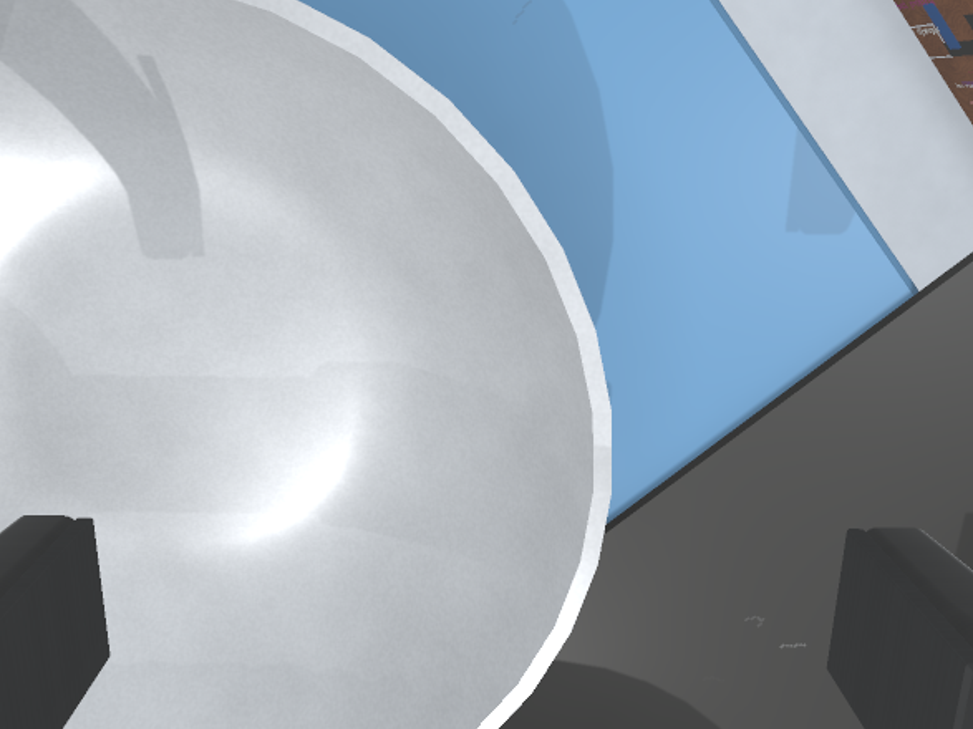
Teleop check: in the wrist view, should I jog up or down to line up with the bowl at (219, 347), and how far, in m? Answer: Up 0.020 meters
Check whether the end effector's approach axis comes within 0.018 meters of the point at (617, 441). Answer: No
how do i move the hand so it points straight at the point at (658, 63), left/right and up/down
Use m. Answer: Right 0.035 meters / up 0.074 meters
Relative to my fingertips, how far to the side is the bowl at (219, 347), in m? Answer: Left 0.050 meters
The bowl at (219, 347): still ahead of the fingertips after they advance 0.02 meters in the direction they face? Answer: Yes
